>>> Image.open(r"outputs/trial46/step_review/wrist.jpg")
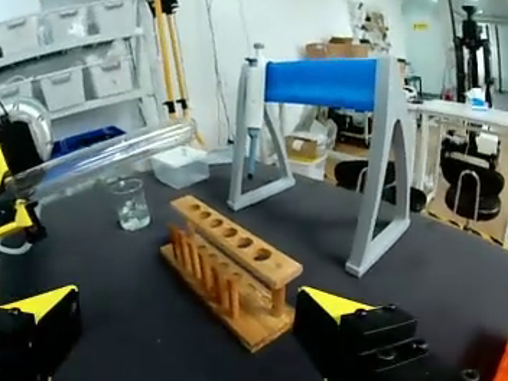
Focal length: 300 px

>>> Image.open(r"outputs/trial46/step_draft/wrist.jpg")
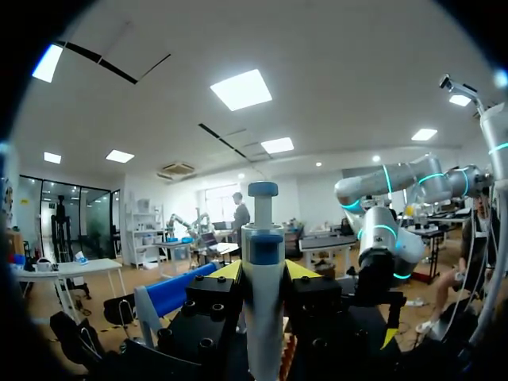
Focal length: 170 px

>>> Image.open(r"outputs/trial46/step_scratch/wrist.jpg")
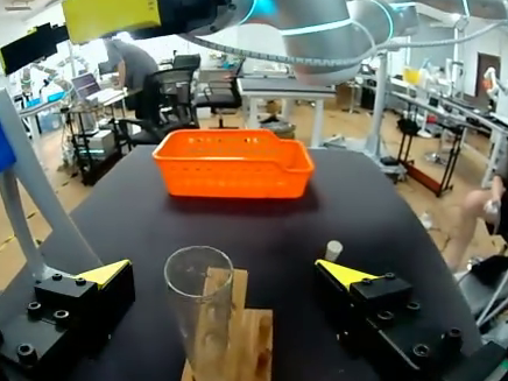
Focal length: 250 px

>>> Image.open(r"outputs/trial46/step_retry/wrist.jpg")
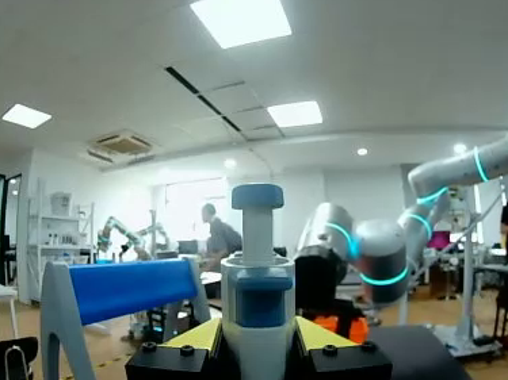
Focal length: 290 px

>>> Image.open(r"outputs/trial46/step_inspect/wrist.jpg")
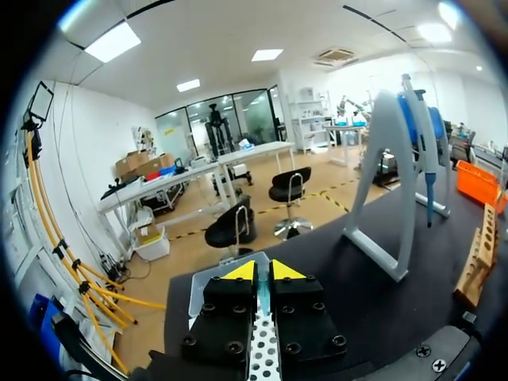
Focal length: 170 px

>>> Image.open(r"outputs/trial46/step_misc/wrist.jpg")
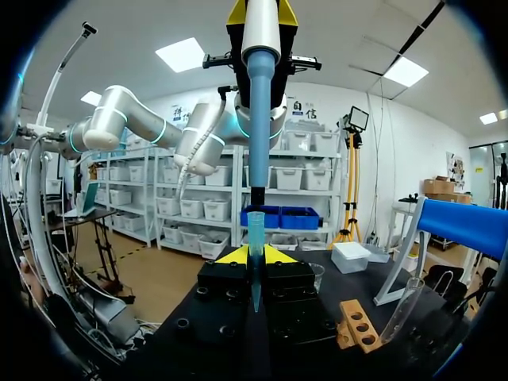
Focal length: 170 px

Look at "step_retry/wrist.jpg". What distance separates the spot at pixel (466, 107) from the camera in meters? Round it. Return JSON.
{"result_m": 2.9}

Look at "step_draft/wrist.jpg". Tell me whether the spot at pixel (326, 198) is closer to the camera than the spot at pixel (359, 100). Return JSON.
{"result": false}

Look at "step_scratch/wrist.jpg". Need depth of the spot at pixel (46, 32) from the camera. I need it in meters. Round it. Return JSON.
{"result_m": 0.1}

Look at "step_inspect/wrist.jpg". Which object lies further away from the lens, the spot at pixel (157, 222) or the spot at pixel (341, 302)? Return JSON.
{"result": "spot at pixel (157, 222)"}

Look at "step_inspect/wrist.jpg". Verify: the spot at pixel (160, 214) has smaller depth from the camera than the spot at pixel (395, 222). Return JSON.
{"result": false}

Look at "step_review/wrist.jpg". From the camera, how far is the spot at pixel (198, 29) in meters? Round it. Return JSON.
{"result_m": 2.5}

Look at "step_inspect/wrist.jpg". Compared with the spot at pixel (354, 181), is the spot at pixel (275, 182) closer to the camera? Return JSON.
{"result": true}

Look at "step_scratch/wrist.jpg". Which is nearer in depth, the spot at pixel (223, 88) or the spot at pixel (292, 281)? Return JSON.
{"result": "spot at pixel (292, 281)"}

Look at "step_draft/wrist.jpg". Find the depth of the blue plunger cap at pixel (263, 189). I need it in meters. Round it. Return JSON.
{"result_m": 0.1}

